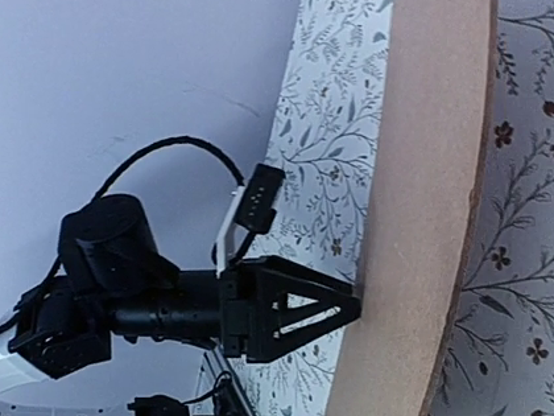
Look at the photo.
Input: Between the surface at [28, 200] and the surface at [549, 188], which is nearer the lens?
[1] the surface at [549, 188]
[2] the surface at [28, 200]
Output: [1] the surface at [549, 188]
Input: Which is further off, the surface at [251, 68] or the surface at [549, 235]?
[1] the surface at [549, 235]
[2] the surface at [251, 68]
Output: [2] the surface at [251, 68]
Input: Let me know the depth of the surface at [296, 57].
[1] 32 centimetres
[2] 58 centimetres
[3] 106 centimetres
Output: [2] 58 centimetres
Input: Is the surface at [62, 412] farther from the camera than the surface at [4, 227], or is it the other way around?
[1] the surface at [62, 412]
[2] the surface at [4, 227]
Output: [2] the surface at [4, 227]
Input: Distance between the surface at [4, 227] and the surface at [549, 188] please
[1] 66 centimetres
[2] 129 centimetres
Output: [1] 66 centimetres
